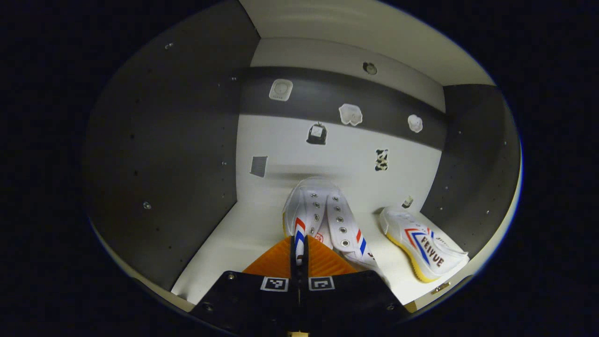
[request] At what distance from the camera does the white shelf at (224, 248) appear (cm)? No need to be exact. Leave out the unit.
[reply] 16
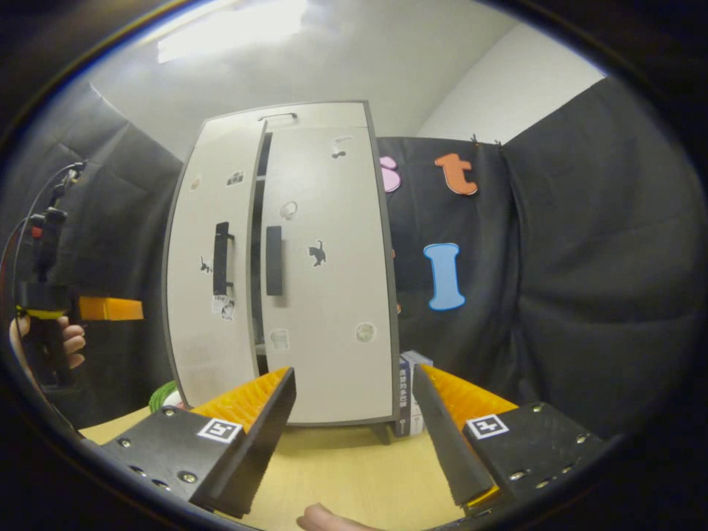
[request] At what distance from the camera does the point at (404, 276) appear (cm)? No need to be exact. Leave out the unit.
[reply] 99
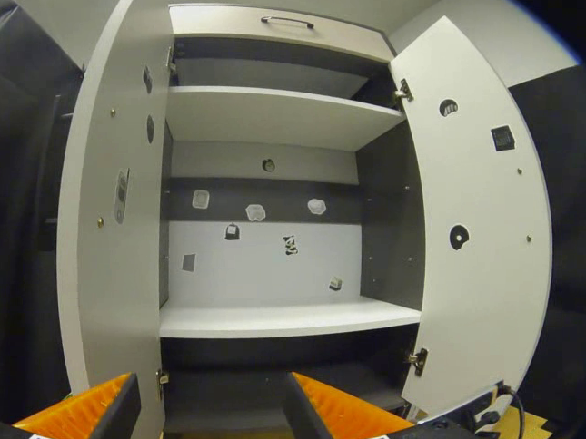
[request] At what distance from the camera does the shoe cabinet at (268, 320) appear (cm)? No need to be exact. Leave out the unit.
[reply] 44
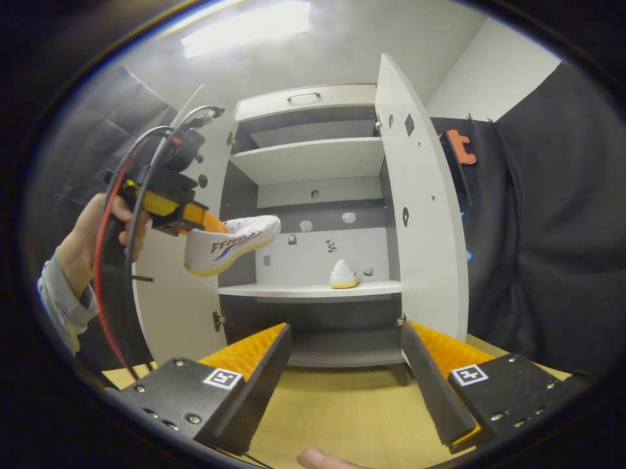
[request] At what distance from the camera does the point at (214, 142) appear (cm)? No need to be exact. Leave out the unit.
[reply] 50
